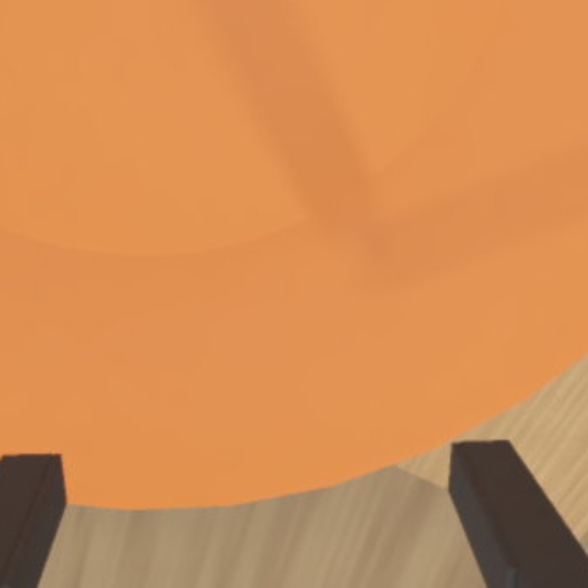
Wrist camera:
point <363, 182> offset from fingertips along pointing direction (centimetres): 3.6
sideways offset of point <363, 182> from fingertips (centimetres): right 2.3
